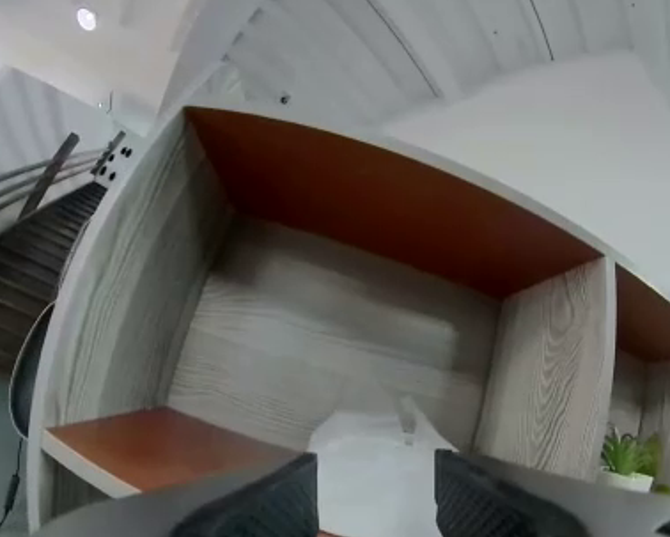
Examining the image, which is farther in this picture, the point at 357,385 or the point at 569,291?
the point at 357,385

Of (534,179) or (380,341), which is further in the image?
(534,179)

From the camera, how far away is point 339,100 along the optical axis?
5.920ft

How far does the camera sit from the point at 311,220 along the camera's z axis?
25.1 cm

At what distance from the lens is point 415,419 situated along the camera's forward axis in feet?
0.69

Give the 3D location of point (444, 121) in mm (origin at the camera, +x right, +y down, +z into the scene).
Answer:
(548, -805, 1317)

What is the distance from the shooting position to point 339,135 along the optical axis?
0.496 ft

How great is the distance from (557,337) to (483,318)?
0.10 m

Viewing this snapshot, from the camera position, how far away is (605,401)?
0.10m

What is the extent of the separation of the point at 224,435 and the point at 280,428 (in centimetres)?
4.9

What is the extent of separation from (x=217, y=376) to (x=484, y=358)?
259 mm

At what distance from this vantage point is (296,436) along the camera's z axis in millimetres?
202

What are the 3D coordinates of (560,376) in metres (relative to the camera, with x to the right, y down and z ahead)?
(0.156, 0.068, 0.135)

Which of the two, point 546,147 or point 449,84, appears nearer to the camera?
point 546,147

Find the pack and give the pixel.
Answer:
[376, 477]

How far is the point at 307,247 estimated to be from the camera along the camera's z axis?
0.874 feet

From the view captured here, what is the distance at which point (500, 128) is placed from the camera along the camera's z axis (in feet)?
3.32

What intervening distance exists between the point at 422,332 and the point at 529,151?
1021 millimetres
